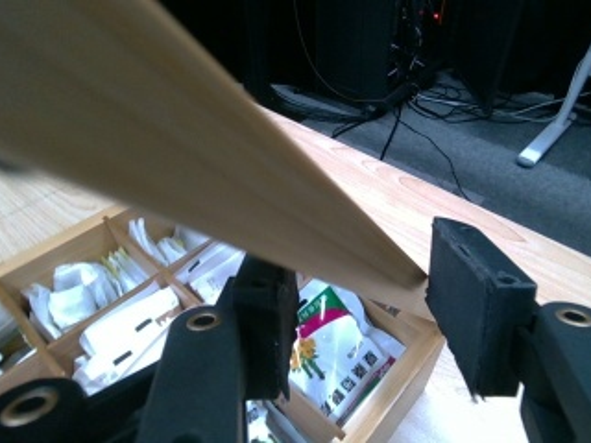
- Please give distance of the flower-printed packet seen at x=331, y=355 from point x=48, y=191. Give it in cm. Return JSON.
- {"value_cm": 35.4}
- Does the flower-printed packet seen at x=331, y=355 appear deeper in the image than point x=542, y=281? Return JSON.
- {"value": false}
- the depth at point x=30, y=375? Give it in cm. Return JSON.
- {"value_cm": 21.3}
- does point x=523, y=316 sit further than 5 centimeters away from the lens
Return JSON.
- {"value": true}
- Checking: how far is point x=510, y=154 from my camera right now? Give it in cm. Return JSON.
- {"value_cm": 155.0}
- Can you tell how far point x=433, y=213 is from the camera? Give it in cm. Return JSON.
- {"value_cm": 38.2}
